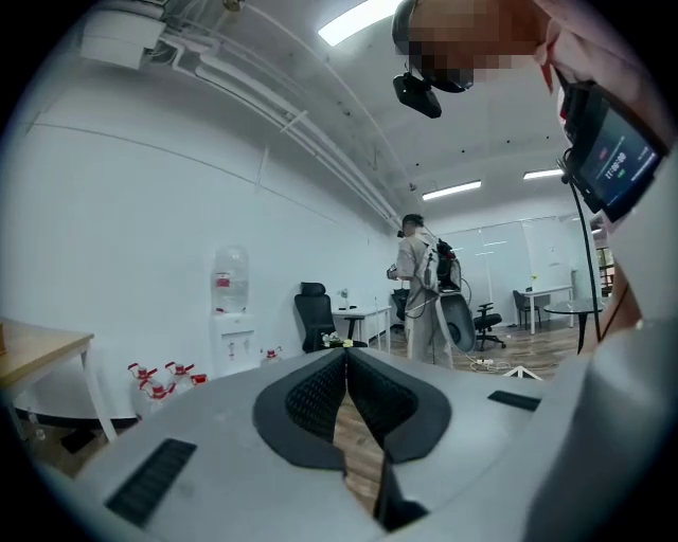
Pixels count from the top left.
Of the point at (277,138) and the point at (335,133), the more remote from the camera is the point at (335,133).
Comparing how far the point at (414,162) and the point at (255,185) are from the camera, the nearer is the point at (255,185).
As the crow flies, the point at (414,162) to the point at (335,133) is 6.5 feet.
From where the picture was taken, the point at (267,289) is about 4.8 feet away.
From the viewpoint of this photo, the point at (319,208) is 7.4 feet away.
The depth at the point at (320,241) is 7.2 feet.
